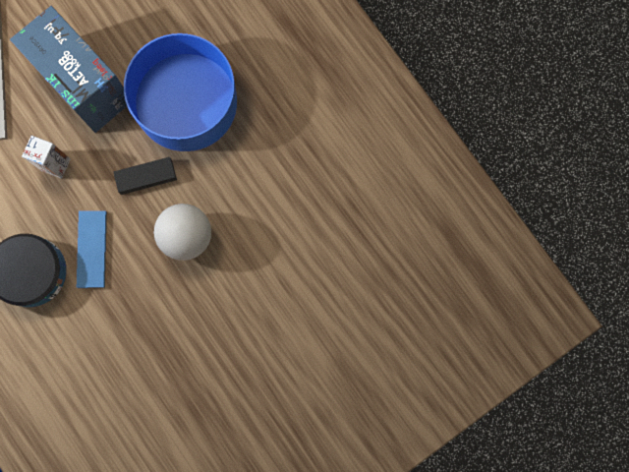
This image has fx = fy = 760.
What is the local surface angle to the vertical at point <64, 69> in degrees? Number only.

90

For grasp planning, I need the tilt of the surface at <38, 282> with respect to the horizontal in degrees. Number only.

0

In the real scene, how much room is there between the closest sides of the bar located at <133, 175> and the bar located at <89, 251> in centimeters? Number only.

2.7

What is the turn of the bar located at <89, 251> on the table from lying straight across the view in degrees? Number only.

89

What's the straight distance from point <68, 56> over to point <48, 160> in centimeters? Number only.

12.1

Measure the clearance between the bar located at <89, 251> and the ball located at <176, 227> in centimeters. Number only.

6.8

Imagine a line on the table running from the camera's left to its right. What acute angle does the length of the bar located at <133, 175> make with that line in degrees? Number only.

16

